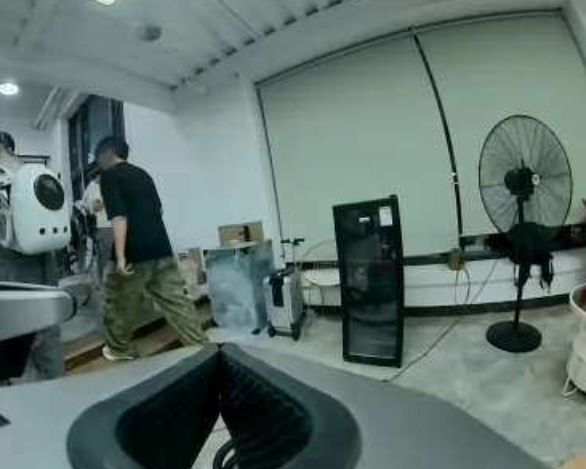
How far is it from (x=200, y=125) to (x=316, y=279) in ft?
7.69

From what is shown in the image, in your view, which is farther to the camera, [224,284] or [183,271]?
[183,271]

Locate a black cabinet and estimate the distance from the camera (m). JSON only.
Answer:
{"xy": [367, 279], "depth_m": 1.558}

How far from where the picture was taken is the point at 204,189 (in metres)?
2.89

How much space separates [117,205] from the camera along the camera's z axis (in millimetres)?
1319

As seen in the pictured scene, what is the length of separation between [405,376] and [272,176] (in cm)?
229.2

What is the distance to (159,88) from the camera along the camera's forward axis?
2.56 m

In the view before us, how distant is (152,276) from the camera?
5.030 ft

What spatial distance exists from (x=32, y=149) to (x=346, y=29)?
29.064 ft

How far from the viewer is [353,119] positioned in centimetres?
243.7

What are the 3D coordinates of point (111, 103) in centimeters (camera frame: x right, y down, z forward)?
(-393.8, -307.3, 397.2)

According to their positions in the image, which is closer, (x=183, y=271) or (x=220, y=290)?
(x=220, y=290)

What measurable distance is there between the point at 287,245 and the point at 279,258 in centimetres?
18.3

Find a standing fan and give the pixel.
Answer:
[524,189]

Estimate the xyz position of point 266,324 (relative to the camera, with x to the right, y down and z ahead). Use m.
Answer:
(-0.231, 0.878, 2.293)

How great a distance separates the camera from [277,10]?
1.93m

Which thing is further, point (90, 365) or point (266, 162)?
point (266, 162)

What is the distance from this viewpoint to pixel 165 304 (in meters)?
1.60

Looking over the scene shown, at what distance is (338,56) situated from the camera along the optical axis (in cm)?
235.9
